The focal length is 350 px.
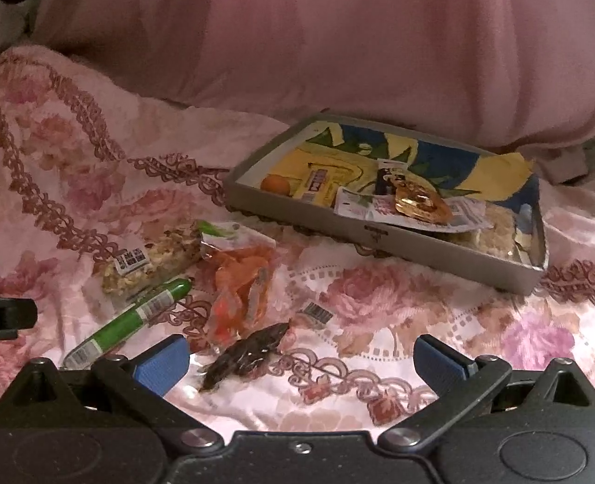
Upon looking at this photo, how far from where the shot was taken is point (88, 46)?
2.467ft

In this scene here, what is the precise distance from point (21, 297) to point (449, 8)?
0.740 meters

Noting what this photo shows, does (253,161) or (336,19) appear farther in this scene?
(336,19)

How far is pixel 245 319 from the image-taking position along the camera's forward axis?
0.280 metres

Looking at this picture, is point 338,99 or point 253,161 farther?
point 338,99

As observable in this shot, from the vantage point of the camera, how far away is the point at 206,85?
2.463ft

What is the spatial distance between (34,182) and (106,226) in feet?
0.632

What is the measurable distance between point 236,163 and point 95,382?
1.364ft

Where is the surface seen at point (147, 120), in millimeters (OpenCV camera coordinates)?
(-279, -227, 575)

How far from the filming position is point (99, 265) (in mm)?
320

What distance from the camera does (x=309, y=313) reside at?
0.294m

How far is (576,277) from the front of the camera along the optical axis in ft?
0.932

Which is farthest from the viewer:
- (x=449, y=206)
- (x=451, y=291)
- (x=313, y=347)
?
(x=449, y=206)

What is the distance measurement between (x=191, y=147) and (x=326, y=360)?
1.327 ft

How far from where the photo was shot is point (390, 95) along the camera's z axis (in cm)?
58.6

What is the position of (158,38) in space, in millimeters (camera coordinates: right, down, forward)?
(-370, -546, 758)

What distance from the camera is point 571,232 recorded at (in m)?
0.297

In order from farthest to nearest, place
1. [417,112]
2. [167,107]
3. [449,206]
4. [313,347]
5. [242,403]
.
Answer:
[167,107] → [417,112] → [449,206] → [313,347] → [242,403]

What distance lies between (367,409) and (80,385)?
19.0 centimetres

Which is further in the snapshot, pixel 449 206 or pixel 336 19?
pixel 336 19

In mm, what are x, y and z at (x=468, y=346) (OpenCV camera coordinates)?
(142, 86, 253)

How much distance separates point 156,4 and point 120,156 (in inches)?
19.97

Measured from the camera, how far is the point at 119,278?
0.281m
